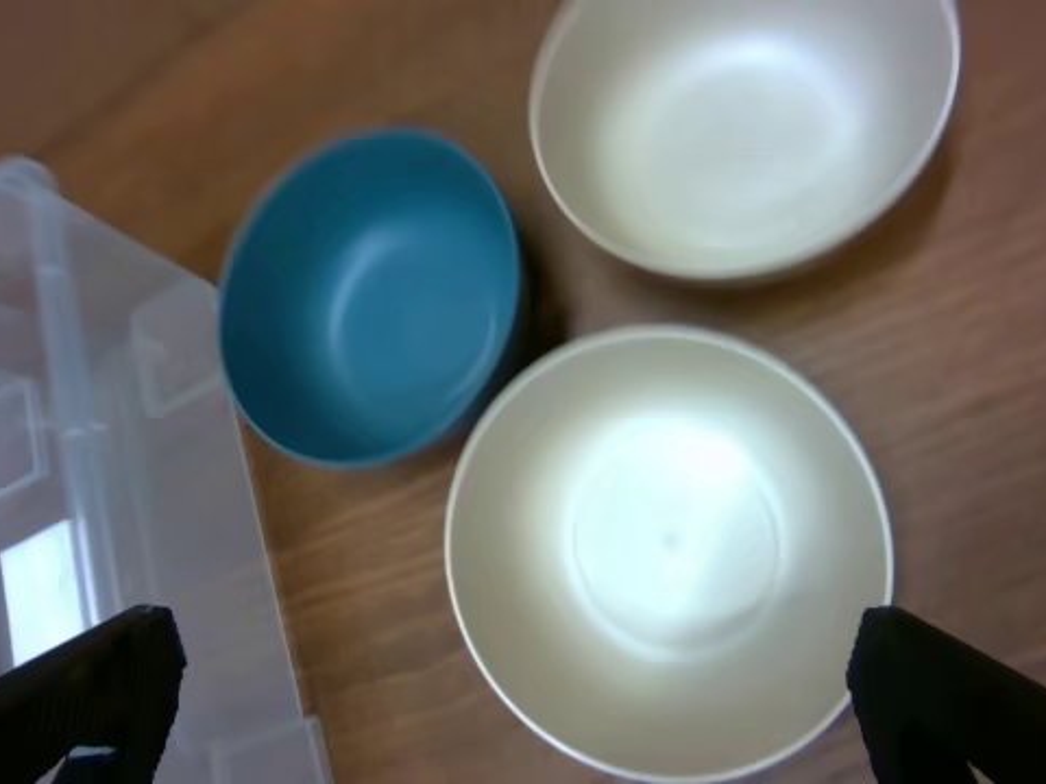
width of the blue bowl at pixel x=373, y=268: 15.6 centimetres.
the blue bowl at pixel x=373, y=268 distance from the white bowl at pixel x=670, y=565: 22.9 centimetres.
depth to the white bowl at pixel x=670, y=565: 32.4 centimetres.
